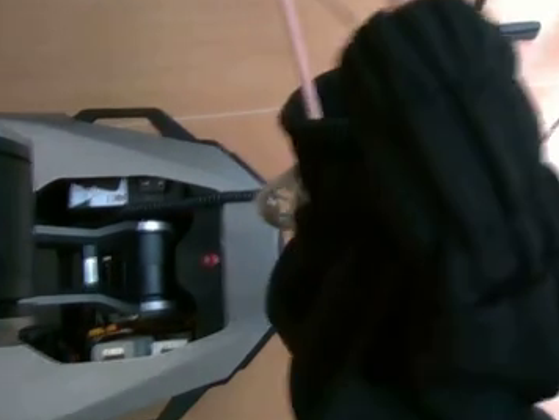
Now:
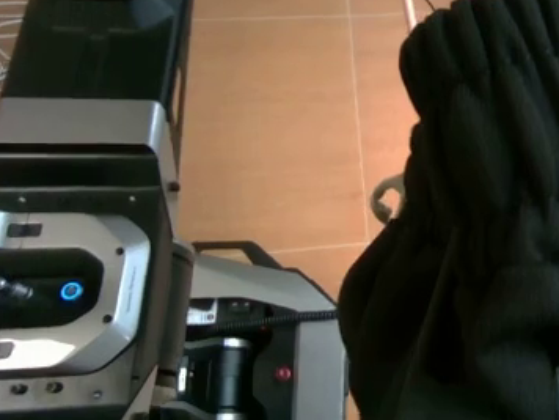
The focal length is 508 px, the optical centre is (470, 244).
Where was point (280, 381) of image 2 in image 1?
[207, 268]
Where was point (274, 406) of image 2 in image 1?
[203, 294]
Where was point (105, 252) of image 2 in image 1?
out of view
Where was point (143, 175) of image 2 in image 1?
out of view
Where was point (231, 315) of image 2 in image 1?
[143, 195]
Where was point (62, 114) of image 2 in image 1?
out of view
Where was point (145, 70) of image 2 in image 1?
out of view
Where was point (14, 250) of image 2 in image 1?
out of view
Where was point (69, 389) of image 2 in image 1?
out of view
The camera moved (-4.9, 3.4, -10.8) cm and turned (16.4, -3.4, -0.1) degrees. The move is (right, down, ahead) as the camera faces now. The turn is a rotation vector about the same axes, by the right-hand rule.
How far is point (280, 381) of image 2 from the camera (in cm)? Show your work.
In image 1: (207, 268)
Lens distortion: small
Corrected for the turn = (207, 268) rotated by (-16.4, 3.4, 0.1) degrees = (231, 417)
Parallax in x = 231 - 280 = -49 px
Pixels from centre = 231 - 470 = -239 px
Depth = (focal length · move right - pixels from centre · move ahead) / parallax = (508 · (-4.9) - (-239) · (-10.8)) / (-49) = (-2489.2 - 2581.2) / (-49) = -5070.4 / (-49) = 103.5 cm
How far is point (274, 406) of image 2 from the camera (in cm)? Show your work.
In image 1: (203, 294)
Lens distortion: small
Corrected for the turn = (203, 294) rotated by (-16.4, 3.4, 0.1) degrees = (223, 445)
Parallax in x = 223 - 274 = -51 px
Pixels from centre = 223 - 470 = -247 px
Depth = (focal length · move right - pixels from centre · move ahead) / parallax = (508 · (-4.9) - (-247) · (-10.8)) / (-51) = (-2489.2 - 2667.6) / (-51) = -5156.8 / (-51) = 101.1 cm
